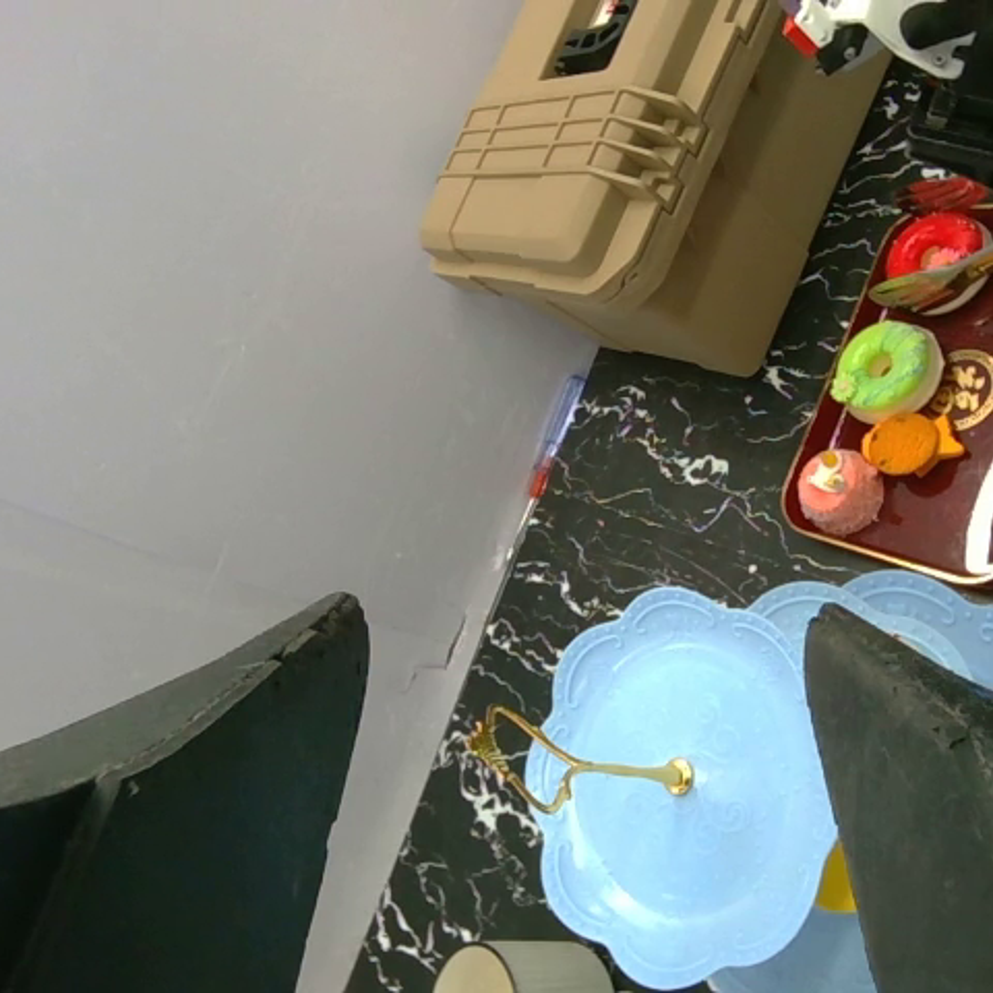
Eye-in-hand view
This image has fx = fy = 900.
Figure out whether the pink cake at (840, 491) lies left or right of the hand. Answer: Right.
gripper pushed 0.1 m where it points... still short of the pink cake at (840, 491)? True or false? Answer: true
